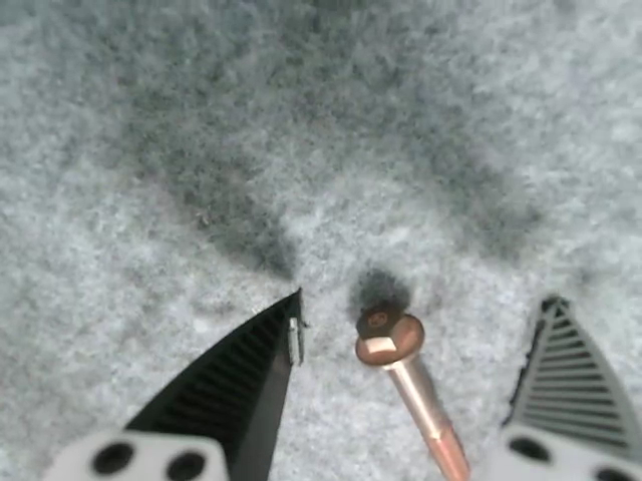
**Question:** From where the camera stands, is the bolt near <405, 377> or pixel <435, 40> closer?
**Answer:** Pixel <435, 40> sits closer.

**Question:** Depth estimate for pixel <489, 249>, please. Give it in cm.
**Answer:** Roughly 12.8 cm.

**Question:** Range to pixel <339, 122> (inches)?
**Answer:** The depth is 4.6 in.

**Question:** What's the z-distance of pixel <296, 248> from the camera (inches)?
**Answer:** It's roughly 5.1 in from the lens.

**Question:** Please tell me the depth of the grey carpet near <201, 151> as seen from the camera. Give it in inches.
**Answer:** 4.7 in.

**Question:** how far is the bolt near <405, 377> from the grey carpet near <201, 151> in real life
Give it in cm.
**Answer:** Best guess: 8.8 cm.

